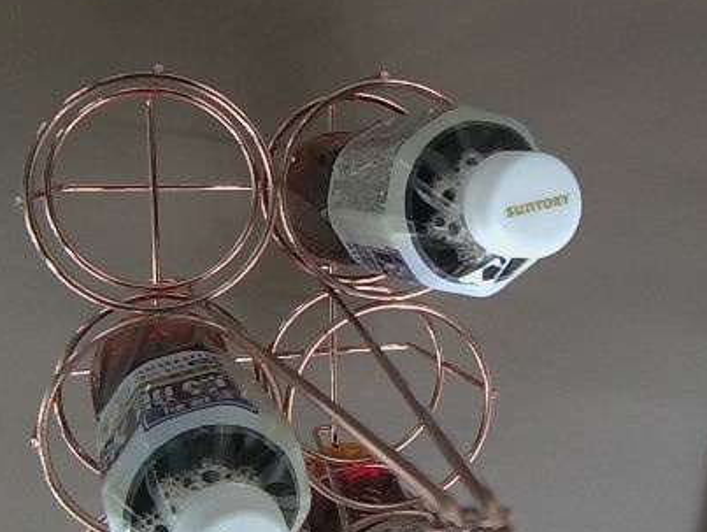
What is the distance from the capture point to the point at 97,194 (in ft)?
1.505

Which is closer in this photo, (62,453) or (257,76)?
(257,76)

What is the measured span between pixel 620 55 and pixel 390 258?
23.5 centimetres

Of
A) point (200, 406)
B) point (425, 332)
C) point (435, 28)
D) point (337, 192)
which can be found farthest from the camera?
point (425, 332)

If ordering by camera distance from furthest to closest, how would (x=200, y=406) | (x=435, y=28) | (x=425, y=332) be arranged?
(x=425, y=332) > (x=435, y=28) > (x=200, y=406)

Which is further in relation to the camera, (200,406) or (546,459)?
(546,459)

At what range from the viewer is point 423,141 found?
26.9 centimetres

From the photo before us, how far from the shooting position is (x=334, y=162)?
0.353 m

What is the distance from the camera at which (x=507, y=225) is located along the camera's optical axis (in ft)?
0.759

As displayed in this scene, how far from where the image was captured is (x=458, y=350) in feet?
1.564

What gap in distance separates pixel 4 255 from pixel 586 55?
34.0cm

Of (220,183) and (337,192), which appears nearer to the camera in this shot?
(337,192)

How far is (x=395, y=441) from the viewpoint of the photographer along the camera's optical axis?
0.486 metres

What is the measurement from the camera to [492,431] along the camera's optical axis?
0.485m

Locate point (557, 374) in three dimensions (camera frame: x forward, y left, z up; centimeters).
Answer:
(47.9, -12.1, -6.5)

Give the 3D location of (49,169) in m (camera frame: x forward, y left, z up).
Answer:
(0.442, 0.159, 0.051)

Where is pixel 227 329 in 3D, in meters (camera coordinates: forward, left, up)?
(0.384, 0.058, -0.029)

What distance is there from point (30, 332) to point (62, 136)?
0.112m

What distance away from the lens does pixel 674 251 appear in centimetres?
46.6

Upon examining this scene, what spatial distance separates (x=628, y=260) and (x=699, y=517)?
6.77 inches

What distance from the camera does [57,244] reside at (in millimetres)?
464

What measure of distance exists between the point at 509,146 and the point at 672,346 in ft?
0.910

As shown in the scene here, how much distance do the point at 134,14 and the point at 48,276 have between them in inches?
5.92
